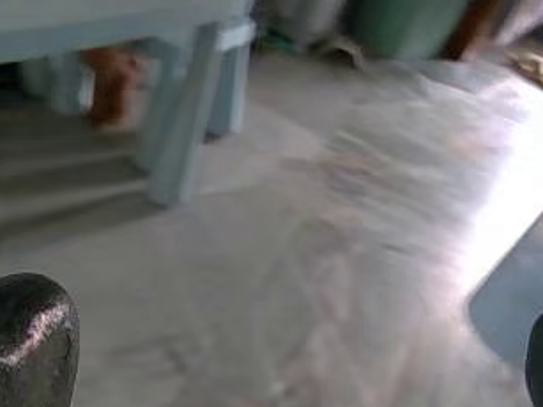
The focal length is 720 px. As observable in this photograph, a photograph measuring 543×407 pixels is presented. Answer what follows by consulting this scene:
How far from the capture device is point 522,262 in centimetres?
28.0

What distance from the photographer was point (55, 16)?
0.910 m

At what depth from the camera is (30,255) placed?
3.853 feet

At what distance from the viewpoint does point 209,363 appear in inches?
43.99

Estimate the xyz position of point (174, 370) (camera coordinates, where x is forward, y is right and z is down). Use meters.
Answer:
(1.082, -0.151, 0.257)

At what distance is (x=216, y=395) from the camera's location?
107.2 centimetres

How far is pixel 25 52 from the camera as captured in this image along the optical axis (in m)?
0.884

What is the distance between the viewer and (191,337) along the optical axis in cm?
114.7

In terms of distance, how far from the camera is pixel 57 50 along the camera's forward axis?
913mm

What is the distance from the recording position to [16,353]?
0.077 metres
